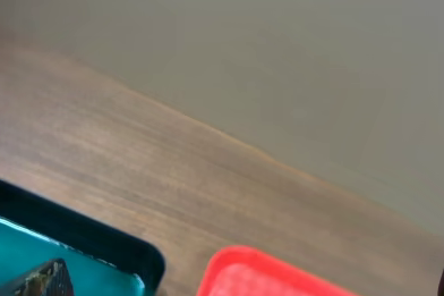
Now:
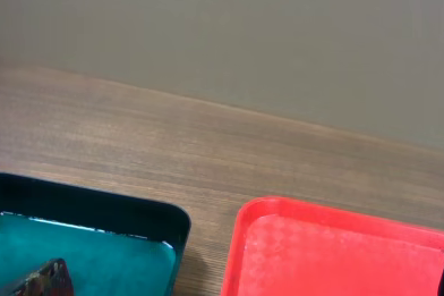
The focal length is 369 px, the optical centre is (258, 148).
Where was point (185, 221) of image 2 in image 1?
[160, 264]
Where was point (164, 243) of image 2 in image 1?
[135, 275]
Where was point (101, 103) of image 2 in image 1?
[104, 107]
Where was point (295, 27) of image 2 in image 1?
[305, 80]
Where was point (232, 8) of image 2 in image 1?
[252, 48]
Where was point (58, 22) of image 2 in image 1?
[81, 16]
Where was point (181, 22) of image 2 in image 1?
[200, 47]
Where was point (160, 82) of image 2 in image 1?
[165, 96]
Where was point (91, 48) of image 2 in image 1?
[106, 48]
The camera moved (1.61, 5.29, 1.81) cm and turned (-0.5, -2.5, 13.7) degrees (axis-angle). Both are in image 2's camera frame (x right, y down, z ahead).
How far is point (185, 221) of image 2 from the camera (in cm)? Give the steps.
In image 1: (160, 264)
Lens distortion: small
Corrected for the turn = (160, 264) rotated by (0.5, 2.5, -13.7) degrees = (207, 277)
Shift in y = 277 − 221 = 56 px
Pixels from centre = 277 − 148 = 129 px
Depth = (focal length × move down − pixels from centre × move ahead) / shift = (369 × 5.29 − 129 × 1.81) / 56 = (1952.01 − 233.49) / 56 = 1718.52 / 56 = 30.7 cm
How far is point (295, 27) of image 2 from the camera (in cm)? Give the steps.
In image 1: (305, 80)
Lens distortion: small
Corrected for the turn = (305, 80) rotated by (0.5, 2.5, -13.7) degrees = (303, 65)
Shift in y = 65 − 27 = 38 px
Pixels from centre = 65 − 148 = -83 px
Depth = (focal length × move down − pixels from centre × move ahead) / shift = (369 × 5.29 − (-83) × 1.81) / 38 = (1952.01 − (-150.23)) / 38 = 2102.24 / 38 = 55.3 cm
